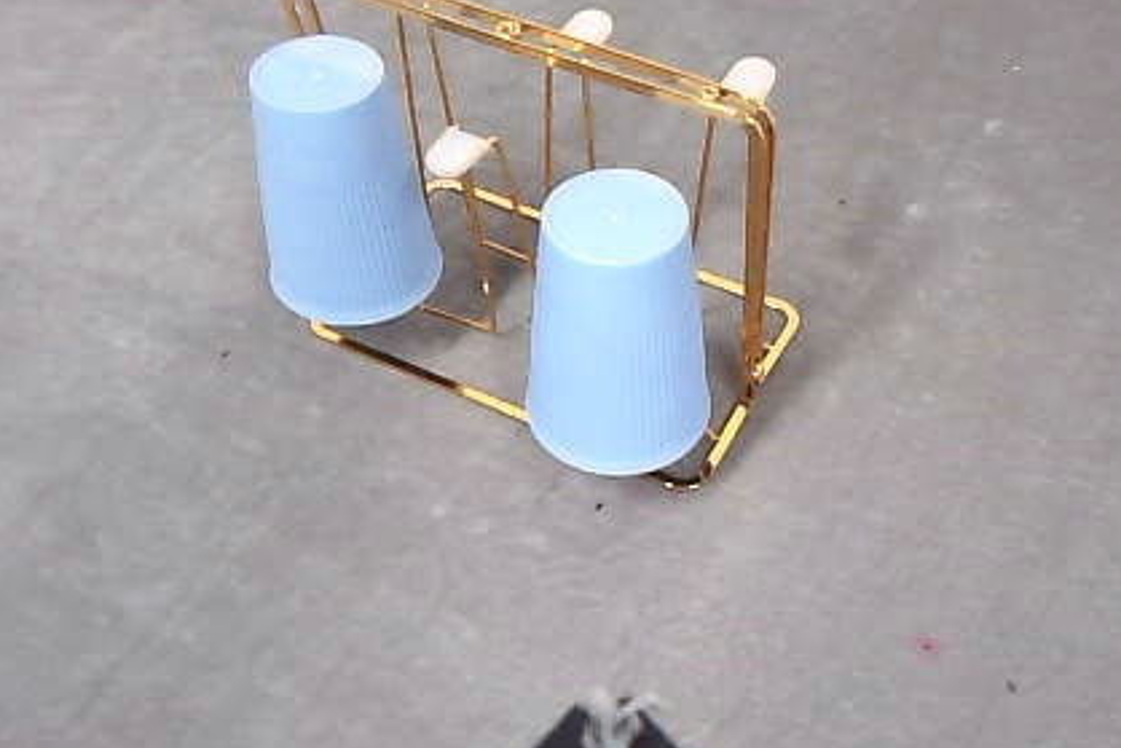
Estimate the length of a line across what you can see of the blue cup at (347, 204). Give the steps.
Real span ≈ 12.0 cm
Edges: (325, 37), (364, 324)
Apparent span = √((364 − 325)² + (324 − 37)²) = 290 px
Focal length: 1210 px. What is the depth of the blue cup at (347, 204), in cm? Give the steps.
Depth = focal length × real span / apparent span = 1210 × 12.0 / 290 = 50.1 cm
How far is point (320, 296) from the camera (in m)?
0.536
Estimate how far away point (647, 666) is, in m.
0.509
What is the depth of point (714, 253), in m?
0.642
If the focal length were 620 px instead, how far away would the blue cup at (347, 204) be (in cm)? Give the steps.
Depth = focal length × real span / apparent span = 620 × 12.0 / 290 = 25.7 cm
